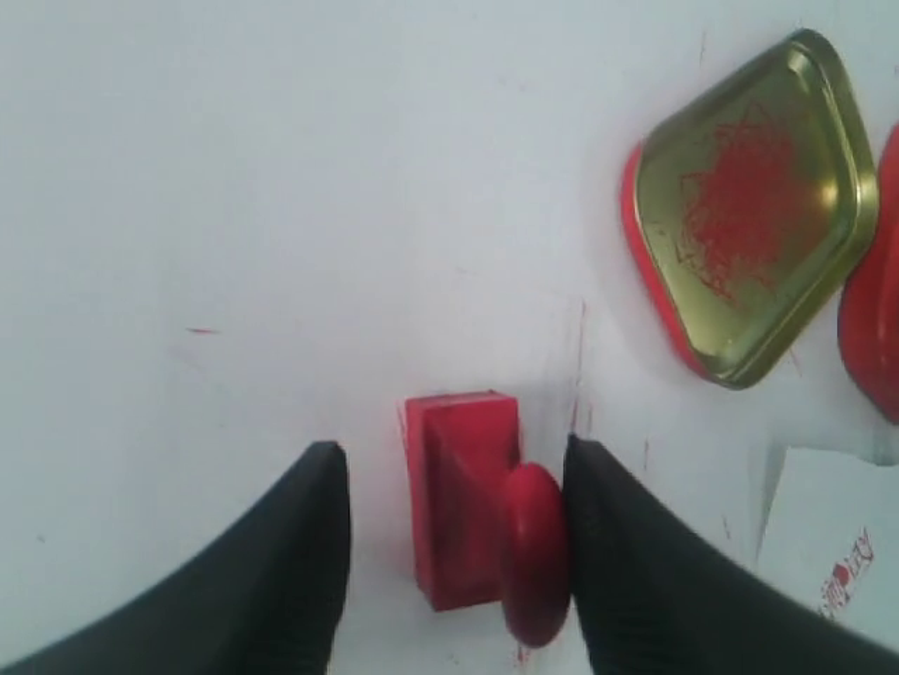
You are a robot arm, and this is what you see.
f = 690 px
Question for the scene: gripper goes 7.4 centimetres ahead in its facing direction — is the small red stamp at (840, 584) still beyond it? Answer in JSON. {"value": true}
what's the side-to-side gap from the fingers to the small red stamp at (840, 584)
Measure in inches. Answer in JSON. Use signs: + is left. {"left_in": -5.6}
